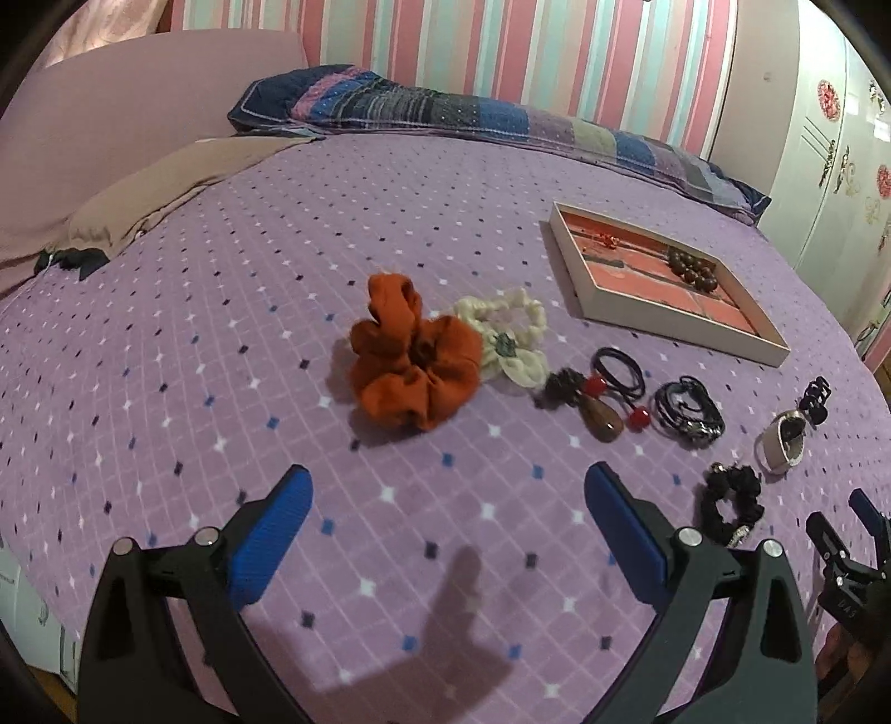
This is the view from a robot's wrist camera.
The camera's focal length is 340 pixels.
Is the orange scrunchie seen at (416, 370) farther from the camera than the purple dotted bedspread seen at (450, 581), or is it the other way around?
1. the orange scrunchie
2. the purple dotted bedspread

1.

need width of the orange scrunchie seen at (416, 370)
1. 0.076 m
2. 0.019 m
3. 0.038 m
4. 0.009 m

1.

